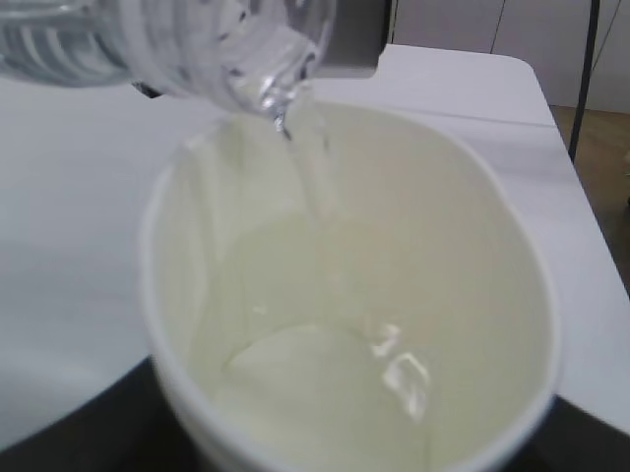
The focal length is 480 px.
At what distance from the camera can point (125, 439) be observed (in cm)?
6.8

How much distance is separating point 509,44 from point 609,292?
5.761 feet

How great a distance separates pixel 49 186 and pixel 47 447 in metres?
0.266

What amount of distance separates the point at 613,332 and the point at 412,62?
12.93 inches

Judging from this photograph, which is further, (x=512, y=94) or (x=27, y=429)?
(x=512, y=94)

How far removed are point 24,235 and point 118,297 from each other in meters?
0.076

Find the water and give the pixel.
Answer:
(314, 163)

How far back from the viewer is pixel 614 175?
1.551m

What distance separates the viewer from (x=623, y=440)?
67 millimetres

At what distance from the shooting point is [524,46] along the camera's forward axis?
5.766ft

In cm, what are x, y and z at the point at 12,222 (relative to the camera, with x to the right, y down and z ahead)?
(-16.6, 0.1, 26.7)

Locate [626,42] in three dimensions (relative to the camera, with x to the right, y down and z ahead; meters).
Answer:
(1.081, -0.616, 1.693)

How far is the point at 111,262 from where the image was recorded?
9.70 inches

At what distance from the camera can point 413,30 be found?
1.812 metres

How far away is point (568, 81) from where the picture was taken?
70.16 inches

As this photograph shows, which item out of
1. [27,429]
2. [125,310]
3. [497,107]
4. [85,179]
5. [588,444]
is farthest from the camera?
[497,107]

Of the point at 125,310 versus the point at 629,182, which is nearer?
the point at 125,310

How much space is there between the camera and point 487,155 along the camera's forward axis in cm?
34.2
